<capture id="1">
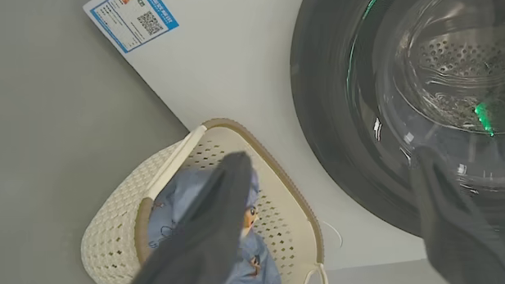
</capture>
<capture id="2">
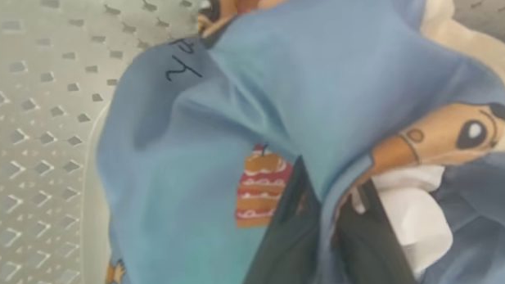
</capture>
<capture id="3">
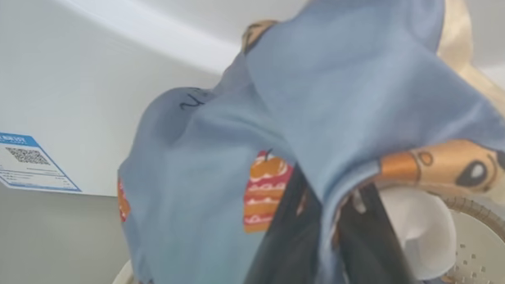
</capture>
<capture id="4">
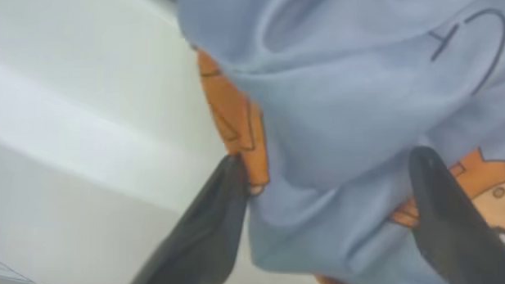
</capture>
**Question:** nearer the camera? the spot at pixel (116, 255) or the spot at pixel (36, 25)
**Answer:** the spot at pixel (36, 25)

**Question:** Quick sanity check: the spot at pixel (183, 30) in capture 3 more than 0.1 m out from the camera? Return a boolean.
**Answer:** true

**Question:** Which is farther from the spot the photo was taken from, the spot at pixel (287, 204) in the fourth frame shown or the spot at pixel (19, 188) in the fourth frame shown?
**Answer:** the spot at pixel (19, 188) in the fourth frame shown

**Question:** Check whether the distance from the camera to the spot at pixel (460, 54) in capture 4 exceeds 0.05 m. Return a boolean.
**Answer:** true

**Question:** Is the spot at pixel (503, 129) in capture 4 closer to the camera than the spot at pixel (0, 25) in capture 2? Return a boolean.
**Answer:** true

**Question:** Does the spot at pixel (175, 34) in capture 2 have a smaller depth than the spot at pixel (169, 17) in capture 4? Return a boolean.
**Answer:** false

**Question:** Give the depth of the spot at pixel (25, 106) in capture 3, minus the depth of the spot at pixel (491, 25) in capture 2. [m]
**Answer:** 0.150 m

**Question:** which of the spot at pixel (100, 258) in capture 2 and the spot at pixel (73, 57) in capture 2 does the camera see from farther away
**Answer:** the spot at pixel (100, 258) in capture 2

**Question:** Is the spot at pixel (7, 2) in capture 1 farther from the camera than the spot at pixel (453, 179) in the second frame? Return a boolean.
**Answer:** true

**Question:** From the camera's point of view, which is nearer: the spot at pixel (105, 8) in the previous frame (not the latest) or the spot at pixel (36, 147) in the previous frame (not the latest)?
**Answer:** the spot at pixel (105, 8) in the previous frame (not the latest)

